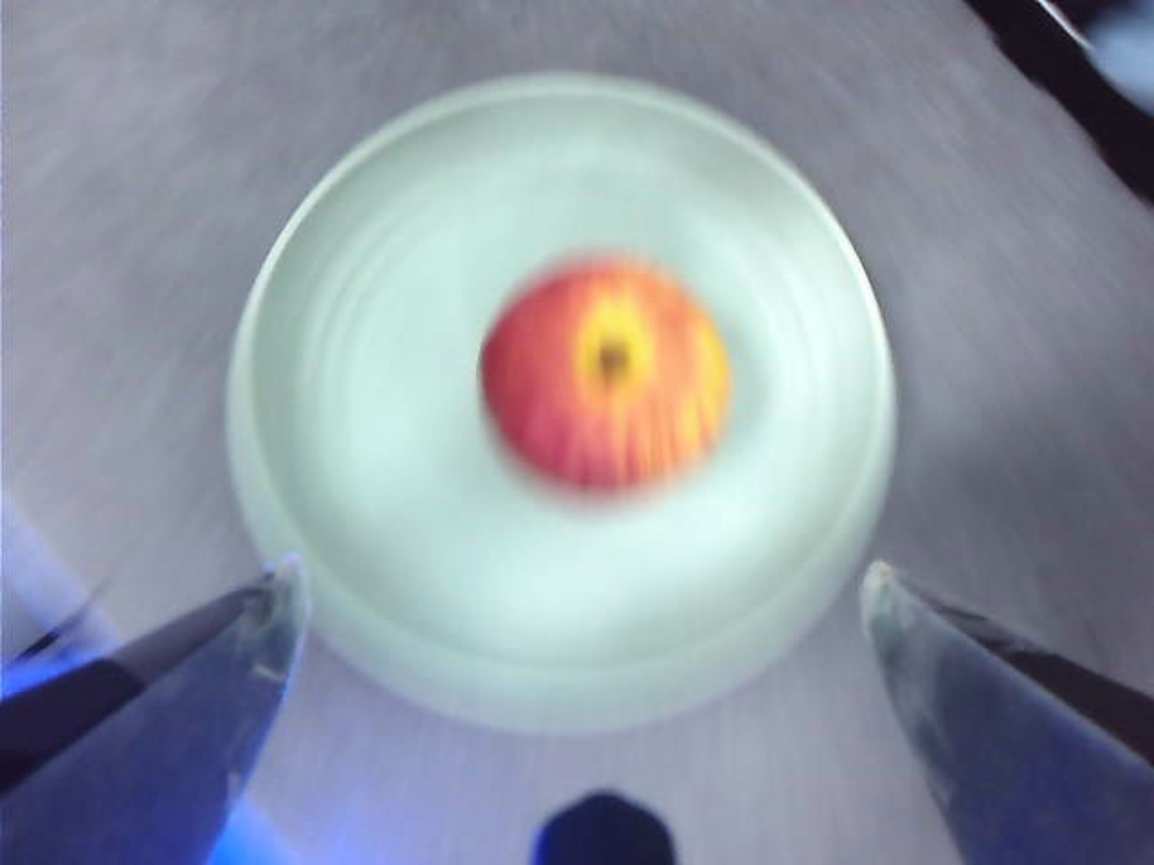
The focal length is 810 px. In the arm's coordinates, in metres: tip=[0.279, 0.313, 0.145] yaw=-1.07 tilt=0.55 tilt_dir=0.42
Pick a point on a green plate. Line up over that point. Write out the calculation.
Green plate: at (511, 602)
Spot straight below the gripper: (568, 579)
Error right in the picture ~ -0.018 m
Error up in the picture ~ -0.008 m
Picture right, in the arm's axes = (cos(yaw), sin(yaw)) = (cos(-1.07), sin(-1.07)) = (0.480, -0.877)
Picture up, in the arm's axes = (-sin(yaw), cos(yaw)) = (0.877, 0.480)
Move = error right * picture right + error up * picture up = -0.018 * (0.480, -0.877) + (-0.008) * (0.877, 0.480) = (-0.016, 0.012) m
New position = tip + move = (0.279, 0.313) + (-0.016, 0.012) = (0.263, 0.325) m
Length of the move = sqrt((-0.016)**2 + 0.012**2) = 0.02000 m
Lined up to begin with (within 0.02 m)? 0.02000 >= 0.02, so no
